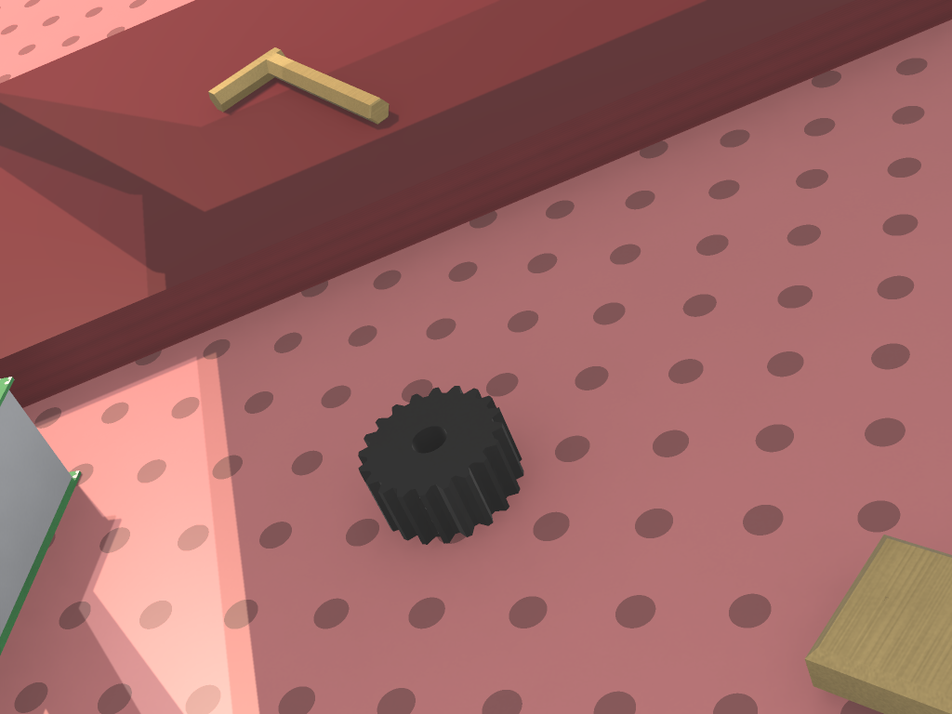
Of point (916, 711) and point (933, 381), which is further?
point (933, 381)

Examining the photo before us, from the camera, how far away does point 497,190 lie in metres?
0.405

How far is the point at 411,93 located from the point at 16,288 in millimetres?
128

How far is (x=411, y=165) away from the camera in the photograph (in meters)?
0.407

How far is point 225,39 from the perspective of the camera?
0.512 m

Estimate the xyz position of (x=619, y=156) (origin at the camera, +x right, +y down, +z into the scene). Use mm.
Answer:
(40, -55, 407)

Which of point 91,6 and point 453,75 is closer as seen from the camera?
point 453,75

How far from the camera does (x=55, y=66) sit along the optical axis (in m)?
0.545

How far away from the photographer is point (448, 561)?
1.033ft

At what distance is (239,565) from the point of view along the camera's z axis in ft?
1.101

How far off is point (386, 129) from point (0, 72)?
0.251m

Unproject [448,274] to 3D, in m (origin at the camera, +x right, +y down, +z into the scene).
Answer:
(-0.007, -0.022, 0.393)

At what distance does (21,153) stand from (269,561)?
8.90 inches

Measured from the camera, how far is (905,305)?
0.327 m

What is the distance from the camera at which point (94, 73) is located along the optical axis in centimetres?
52.7

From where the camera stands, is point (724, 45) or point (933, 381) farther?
point (724, 45)

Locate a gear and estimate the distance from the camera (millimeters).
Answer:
(442, 465), 315 millimeters

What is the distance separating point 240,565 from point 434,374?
67 millimetres
